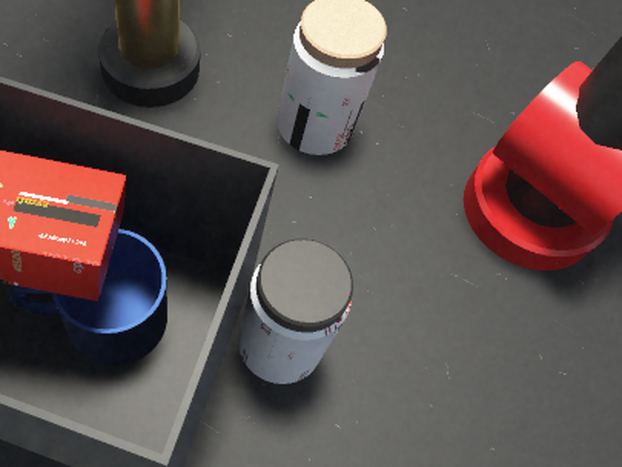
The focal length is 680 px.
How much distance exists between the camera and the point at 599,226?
21.96 inches

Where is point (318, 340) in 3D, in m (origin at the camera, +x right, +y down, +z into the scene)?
(0.004, 0.072, 0.458)

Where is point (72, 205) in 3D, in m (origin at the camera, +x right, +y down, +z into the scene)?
(-0.154, -0.019, 0.426)

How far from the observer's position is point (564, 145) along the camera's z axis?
1.793 ft

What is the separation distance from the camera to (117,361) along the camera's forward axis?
51.9 cm

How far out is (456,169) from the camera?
680 millimetres

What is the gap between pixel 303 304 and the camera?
1.449 feet

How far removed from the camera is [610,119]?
524 millimetres

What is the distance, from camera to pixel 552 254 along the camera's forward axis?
0.612m

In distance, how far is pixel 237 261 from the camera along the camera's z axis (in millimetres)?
404

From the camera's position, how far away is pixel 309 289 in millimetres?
448
